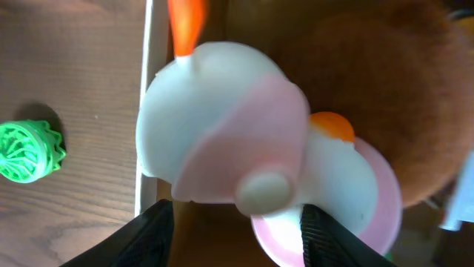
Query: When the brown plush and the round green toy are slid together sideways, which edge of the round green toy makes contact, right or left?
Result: right
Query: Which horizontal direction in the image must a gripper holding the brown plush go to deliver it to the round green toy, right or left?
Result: left
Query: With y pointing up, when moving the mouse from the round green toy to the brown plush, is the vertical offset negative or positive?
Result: positive
